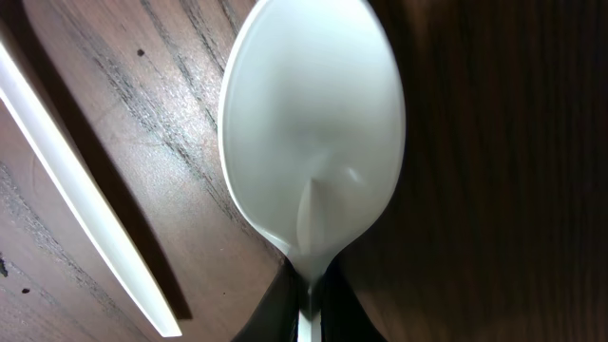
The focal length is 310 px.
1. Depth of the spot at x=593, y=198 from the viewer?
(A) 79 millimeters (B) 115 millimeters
A
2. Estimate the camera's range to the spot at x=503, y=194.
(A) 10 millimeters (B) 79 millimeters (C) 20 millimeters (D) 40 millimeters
B
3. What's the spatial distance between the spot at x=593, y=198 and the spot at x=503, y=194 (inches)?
0.9 inches
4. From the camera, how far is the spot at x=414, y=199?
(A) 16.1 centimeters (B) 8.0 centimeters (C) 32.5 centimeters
B
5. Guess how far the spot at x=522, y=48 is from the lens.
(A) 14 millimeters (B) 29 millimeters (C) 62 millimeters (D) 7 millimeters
C
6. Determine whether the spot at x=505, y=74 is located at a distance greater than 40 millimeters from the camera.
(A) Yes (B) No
A
